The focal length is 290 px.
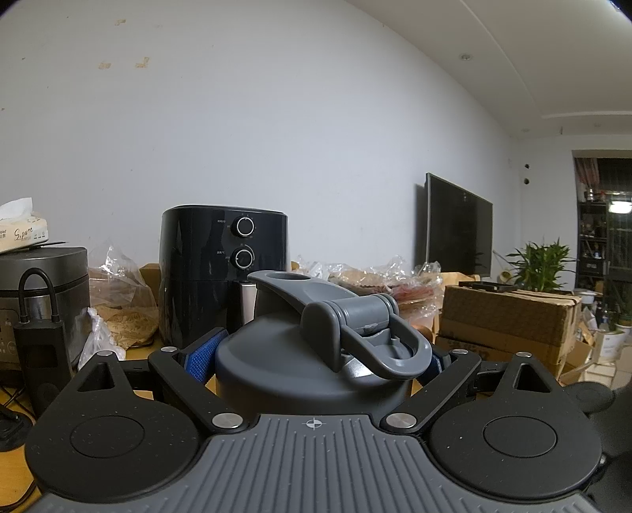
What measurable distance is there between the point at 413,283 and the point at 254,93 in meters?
0.894

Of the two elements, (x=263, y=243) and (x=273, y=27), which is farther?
(x=273, y=27)

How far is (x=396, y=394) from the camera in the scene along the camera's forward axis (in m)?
0.094

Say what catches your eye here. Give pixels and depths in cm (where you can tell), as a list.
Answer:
- air fryer (221, 272): 50.1 cm
- dark cooker (44, 292)
- cardboard box (510, 316): 37.4 cm
- lid (328, 316): 9.4 cm
- tissue box (22, 233)
- dark screen (458, 229): 165.8 cm

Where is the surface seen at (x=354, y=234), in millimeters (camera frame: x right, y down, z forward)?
(183, -141, 1298)

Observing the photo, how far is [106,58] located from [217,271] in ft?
2.979

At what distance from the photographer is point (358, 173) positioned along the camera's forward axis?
128.0 centimetres

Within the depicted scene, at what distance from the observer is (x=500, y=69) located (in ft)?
4.968

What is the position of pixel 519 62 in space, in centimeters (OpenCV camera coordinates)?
(150.4, -149.4, 135.1)

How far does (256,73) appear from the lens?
954mm

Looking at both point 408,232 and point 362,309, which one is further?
point 408,232

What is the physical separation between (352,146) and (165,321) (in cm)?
108.1

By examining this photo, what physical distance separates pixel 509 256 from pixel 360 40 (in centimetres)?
220.7

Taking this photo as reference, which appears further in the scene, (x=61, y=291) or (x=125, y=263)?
(x=125, y=263)

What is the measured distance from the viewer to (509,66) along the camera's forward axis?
143.4cm

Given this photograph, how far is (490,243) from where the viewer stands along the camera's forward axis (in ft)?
6.439

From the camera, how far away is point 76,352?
1.146 feet

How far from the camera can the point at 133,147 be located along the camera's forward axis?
2.457 feet
